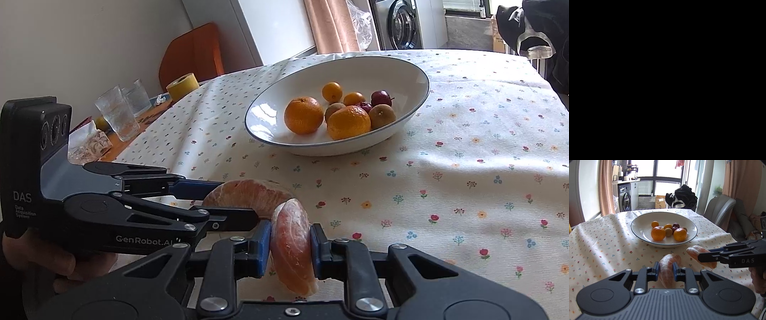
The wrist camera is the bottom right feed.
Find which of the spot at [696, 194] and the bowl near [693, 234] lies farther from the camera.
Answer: spot at [696, 194]
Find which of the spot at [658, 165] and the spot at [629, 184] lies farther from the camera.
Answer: spot at [658, 165]
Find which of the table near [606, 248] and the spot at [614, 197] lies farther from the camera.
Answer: spot at [614, 197]
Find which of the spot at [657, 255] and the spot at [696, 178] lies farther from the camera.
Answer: spot at [696, 178]
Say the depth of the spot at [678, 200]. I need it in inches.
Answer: 44.4
